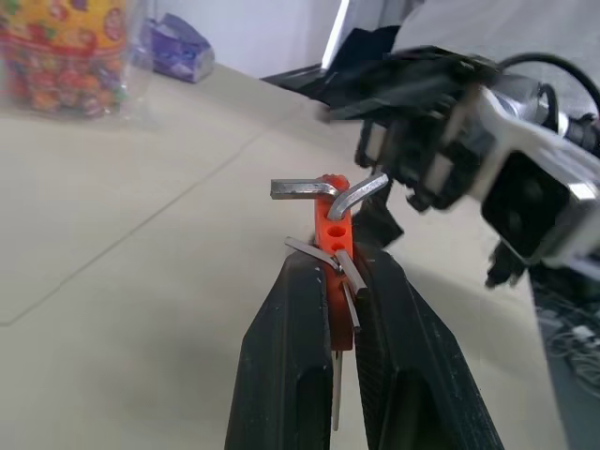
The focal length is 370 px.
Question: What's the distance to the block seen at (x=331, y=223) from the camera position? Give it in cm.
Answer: 9.0

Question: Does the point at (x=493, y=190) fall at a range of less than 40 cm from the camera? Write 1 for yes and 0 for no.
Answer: 1

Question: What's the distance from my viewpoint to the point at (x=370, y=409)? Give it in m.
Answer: 0.068

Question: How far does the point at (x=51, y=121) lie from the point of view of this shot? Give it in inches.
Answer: 15.7

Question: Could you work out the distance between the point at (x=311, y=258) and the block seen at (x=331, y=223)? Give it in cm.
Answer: 1.0

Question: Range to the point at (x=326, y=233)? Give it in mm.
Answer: 89

